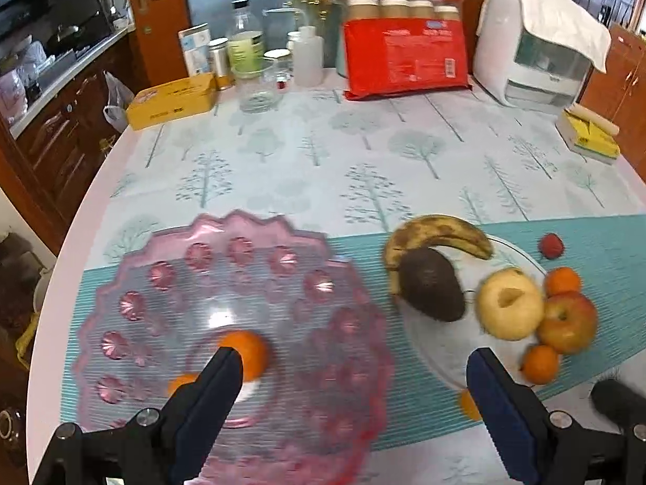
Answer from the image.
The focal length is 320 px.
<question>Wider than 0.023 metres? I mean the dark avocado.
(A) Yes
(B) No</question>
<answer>(A) Yes</answer>
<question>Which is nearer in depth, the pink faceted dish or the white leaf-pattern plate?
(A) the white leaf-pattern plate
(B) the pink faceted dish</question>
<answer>(B) the pink faceted dish</answer>
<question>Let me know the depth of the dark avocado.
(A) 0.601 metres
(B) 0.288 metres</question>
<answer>(B) 0.288 metres</answer>
